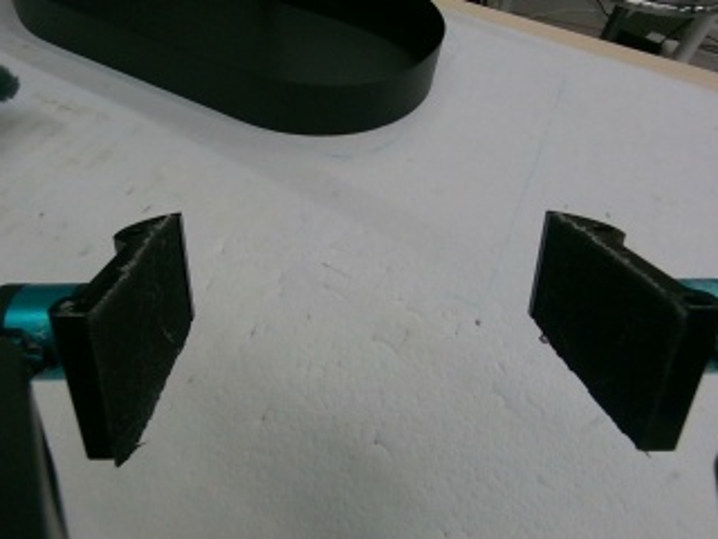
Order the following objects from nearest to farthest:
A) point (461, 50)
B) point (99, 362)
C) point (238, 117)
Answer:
point (99, 362), point (238, 117), point (461, 50)

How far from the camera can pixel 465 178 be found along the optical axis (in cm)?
24.8

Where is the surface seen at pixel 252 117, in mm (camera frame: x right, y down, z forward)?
(-56, -80, 252)

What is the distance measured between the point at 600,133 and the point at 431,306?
16.8 cm

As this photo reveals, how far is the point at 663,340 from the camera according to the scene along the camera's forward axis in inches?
3.03

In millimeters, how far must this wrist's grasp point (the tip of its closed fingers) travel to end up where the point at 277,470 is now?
72

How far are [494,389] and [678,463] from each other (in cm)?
6.2

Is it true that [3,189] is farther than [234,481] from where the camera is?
Yes

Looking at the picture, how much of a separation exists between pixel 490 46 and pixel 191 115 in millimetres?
211

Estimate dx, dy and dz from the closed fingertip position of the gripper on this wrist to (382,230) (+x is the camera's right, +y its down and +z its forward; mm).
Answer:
(10, -24, 106)

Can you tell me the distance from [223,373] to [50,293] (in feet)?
0.307

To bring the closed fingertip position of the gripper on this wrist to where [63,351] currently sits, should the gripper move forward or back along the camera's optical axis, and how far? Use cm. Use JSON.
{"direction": "back", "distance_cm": 4.5}

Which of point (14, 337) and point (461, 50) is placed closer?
point (14, 337)

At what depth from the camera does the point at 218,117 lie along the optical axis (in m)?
0.257

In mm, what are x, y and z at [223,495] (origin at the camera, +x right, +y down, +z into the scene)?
(-41, 67, 143)

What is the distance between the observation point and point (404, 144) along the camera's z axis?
26.0cm

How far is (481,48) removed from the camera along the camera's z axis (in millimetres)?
336

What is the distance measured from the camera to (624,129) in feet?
0.960

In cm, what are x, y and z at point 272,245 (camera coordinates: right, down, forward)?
(-3.7, -1.0, 20.6)

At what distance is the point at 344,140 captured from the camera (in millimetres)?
257

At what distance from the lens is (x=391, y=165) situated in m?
0.248

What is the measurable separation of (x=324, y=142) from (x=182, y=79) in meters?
0.084

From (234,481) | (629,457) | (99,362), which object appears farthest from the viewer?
(629,457)

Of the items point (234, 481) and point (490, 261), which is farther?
point (490, 261)

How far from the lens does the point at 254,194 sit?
0.224m

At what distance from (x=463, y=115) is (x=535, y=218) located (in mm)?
83

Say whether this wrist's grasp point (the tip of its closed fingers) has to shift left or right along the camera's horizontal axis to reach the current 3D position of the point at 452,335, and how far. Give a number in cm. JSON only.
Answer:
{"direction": "right", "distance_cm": 3.5}
